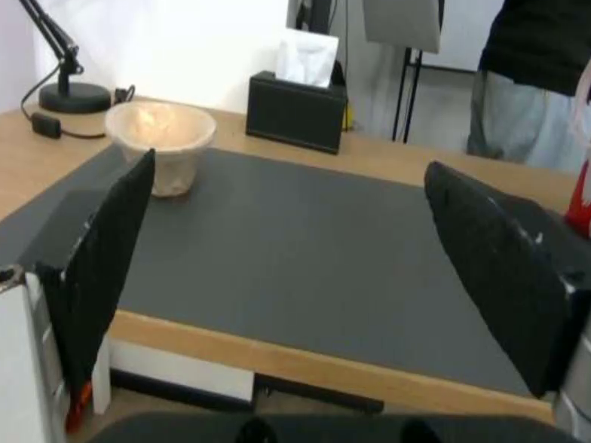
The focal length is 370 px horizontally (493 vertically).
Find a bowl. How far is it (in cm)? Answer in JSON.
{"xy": [140, 126], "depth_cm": 57.7}
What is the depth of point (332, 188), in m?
0.606
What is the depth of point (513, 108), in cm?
123.8
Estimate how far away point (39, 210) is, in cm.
43.3
